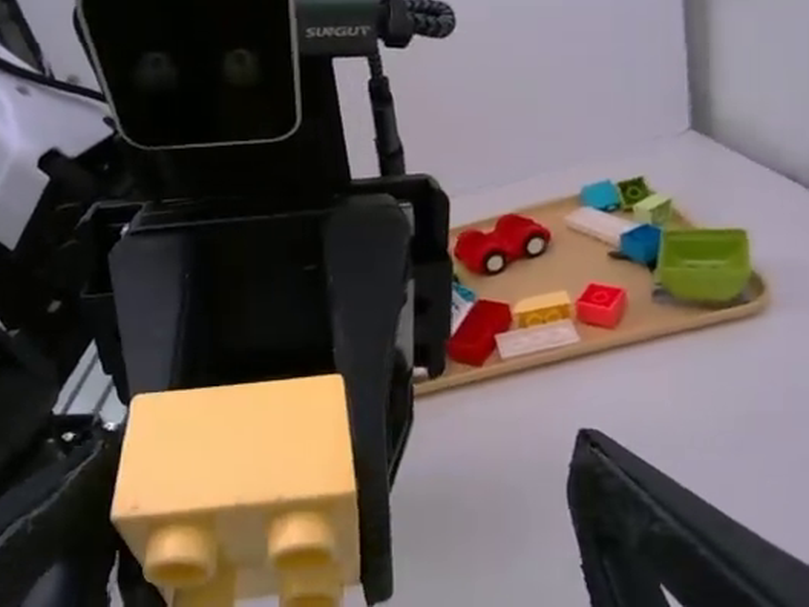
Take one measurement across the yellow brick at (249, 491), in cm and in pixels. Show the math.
Actual size ~ 3.2 cm
Edges: (115, 491), (356, 491)
Size in the image = 356 - 115 = 241 px
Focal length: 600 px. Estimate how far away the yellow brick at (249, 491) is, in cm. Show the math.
Depth = focal length * actual size / size in the image = 600 * 3.2 / 241 = 8.0 cm
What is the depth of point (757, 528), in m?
0.33
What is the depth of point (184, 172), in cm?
15.2
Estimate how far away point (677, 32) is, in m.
0.75
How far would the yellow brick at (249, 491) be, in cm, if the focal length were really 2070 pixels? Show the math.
Depth = focal length * actual size / size in the image = 2070 * 3.2 / 241 = 27.5 cm
